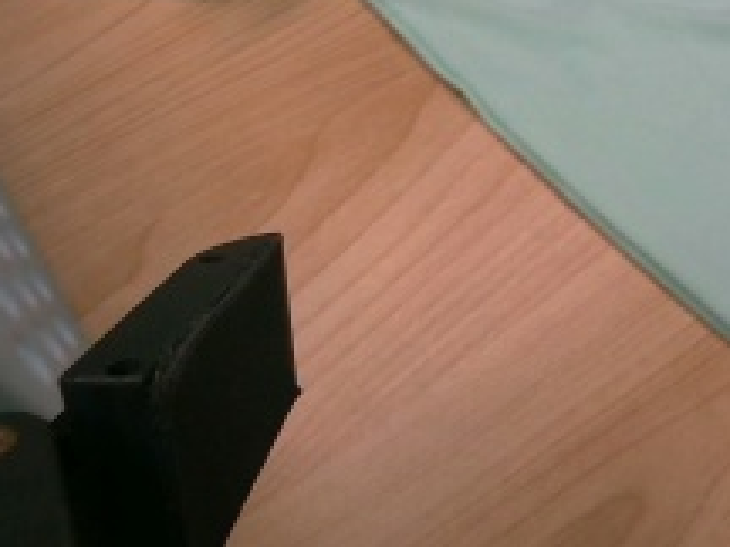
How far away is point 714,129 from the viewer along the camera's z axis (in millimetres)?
189

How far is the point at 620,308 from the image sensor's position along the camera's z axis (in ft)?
0.545

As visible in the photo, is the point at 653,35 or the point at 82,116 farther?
the point at 82,116

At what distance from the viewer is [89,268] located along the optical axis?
20.5cm

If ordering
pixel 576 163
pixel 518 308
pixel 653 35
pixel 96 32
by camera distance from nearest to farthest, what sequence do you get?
pixel 518 308
pixel 576 163
pixel 653 35
pixel 96 32

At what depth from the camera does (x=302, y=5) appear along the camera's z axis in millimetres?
250

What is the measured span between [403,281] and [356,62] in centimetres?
8.3

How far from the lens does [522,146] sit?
0.198m

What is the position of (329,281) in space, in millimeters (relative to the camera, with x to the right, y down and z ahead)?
(-8, 2, 187)

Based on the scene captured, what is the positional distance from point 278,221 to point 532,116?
0.249 feet

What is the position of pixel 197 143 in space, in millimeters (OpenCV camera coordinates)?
(-47, -38, 223)

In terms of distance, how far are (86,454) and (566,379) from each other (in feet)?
0.363

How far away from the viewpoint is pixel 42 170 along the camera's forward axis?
22.9cm

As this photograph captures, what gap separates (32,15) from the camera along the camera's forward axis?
273 millimetres

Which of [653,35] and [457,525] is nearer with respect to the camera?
[457,525]

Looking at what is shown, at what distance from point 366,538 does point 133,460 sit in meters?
0.088

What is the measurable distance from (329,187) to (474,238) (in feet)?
0.144

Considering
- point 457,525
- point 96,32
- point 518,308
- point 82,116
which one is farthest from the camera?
point 96,32

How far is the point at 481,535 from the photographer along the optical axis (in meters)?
0.146

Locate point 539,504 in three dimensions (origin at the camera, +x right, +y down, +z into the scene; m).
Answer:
(0.036, 0.047, 0.146)

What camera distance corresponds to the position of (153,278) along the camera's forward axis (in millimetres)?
199
